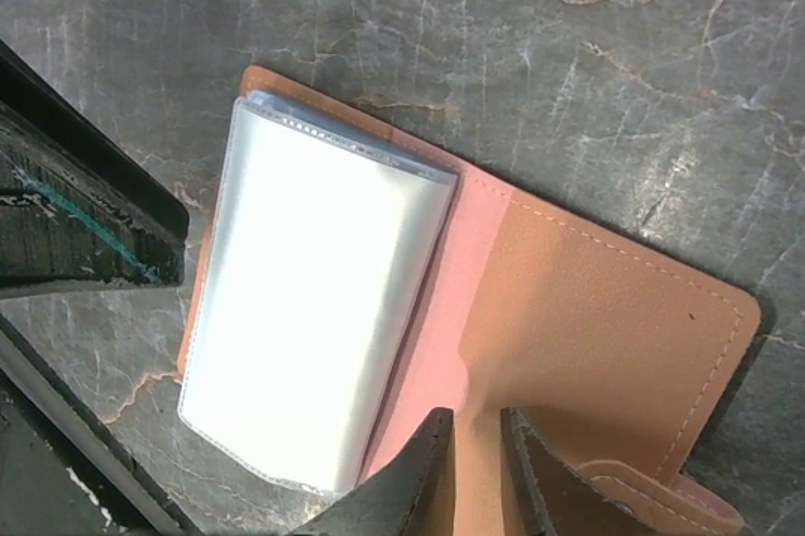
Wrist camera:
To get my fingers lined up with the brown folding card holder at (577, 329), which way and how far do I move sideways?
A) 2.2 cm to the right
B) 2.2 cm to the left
A)
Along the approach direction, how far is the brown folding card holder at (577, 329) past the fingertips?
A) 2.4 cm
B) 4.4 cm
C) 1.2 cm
C)
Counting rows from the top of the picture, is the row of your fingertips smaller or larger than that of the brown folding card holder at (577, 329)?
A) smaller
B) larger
B)
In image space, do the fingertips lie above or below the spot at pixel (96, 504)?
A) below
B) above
B)
